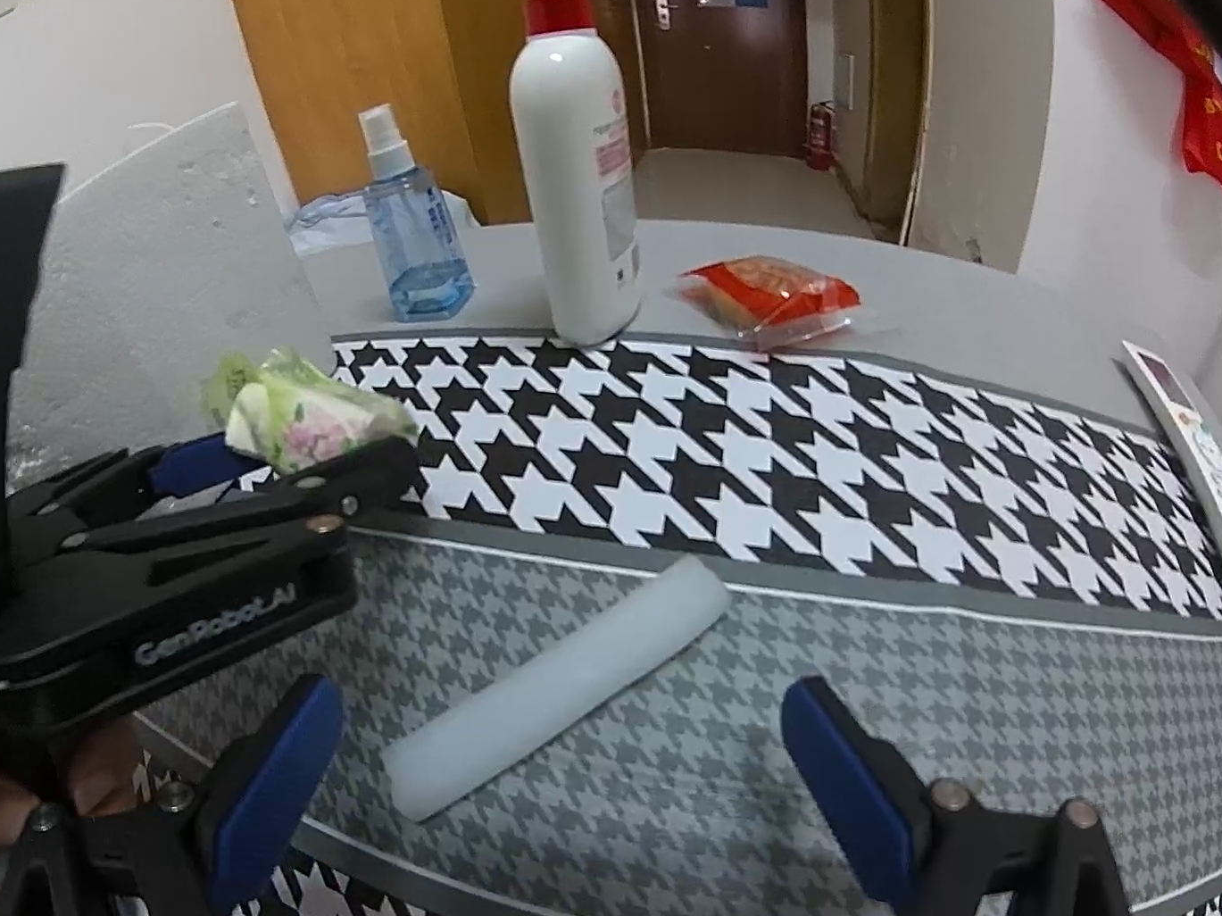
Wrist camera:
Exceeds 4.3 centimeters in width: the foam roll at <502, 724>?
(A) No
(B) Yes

A

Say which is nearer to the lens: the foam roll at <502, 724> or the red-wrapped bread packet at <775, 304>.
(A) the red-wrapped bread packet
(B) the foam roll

B

